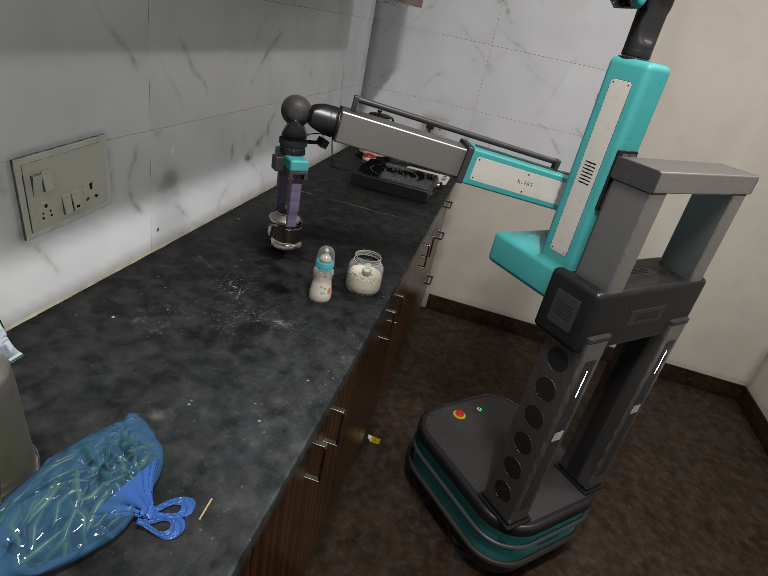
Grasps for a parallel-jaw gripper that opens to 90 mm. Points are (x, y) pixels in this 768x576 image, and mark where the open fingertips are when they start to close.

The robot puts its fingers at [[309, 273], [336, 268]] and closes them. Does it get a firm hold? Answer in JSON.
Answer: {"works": true}

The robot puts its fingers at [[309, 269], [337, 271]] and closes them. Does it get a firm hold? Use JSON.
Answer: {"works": true}

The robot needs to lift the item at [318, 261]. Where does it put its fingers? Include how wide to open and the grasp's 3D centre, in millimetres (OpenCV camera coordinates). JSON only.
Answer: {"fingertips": [[310, 268], [336, 273]], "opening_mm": 65, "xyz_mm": [-148, -42, 1284]}

